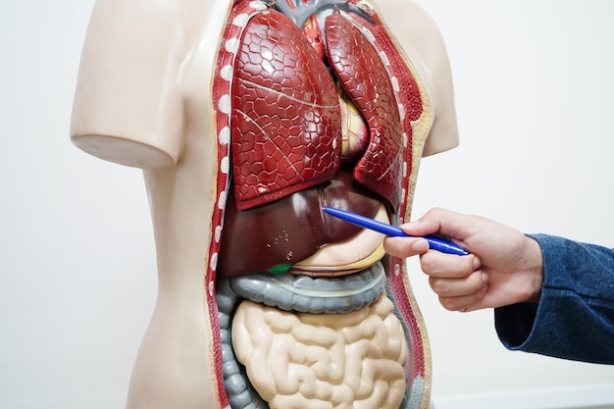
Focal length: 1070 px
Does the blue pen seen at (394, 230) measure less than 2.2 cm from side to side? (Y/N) Y
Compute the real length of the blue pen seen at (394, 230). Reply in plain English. close to 13.8 cm
